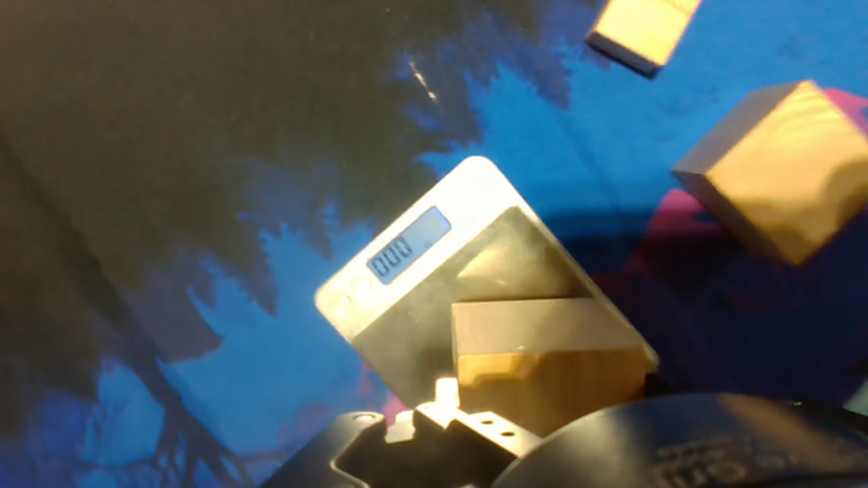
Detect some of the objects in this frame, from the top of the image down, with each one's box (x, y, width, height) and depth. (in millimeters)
- wooden block: [586, 0, 115, 76], 241 mm
- wooden block: [673, 81, 195, 183], 224 mm
- digital kitchen scale: [316, 157, 321, 248], 275 mm

